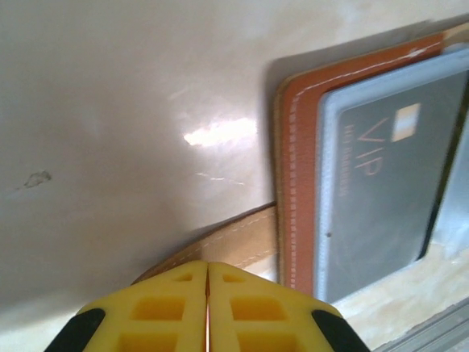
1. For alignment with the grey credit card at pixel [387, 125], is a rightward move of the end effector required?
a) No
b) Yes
b)
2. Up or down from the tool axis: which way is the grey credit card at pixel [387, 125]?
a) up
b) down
a)
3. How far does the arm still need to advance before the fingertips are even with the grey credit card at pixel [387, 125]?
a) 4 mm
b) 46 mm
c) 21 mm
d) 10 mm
c)
